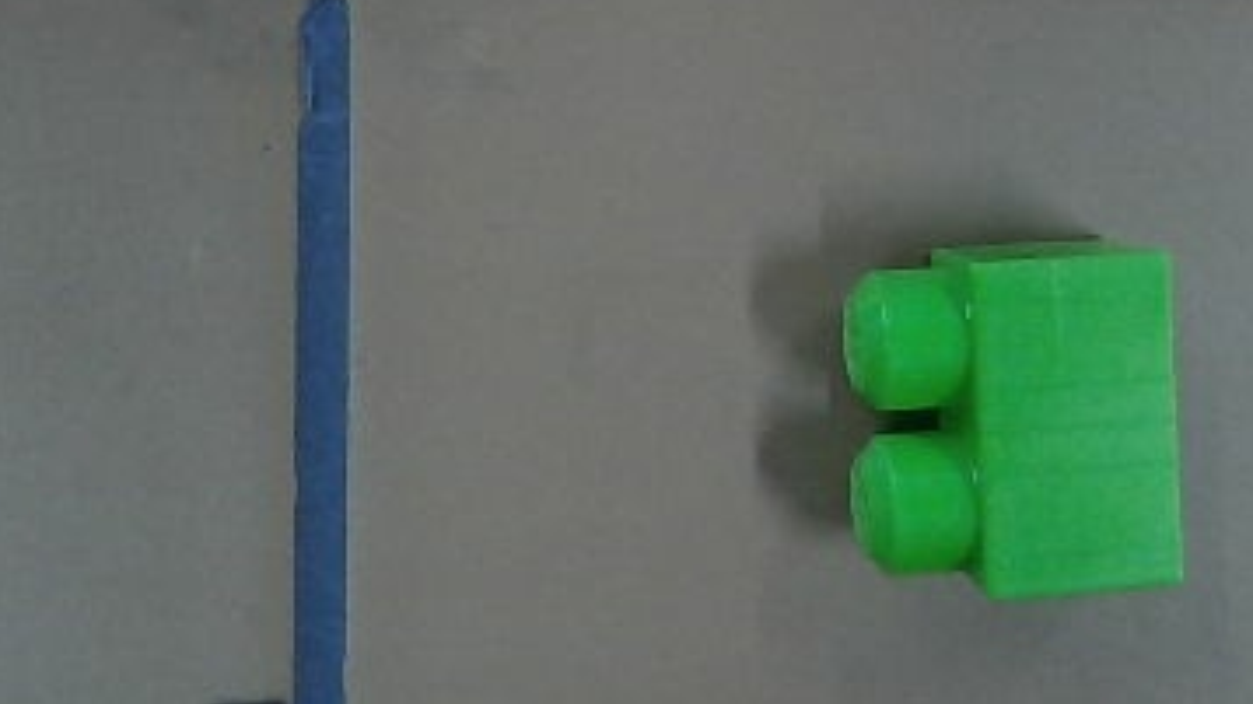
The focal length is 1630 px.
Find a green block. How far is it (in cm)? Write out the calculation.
Location: (1037, 344)
Edge pixels: (1005, 245), (1020, 598)
Size in the image = √((1020 − 1005)² + (598 − 245)²) = 353 px
Real size ≈ 6.4 cm
Distance from the camera = focal length × real size / size in the image = 1630 × 6.4 / 353 = 29.6 cm
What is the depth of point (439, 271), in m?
0.319
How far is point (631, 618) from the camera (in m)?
0.325
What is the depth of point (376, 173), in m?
0.317
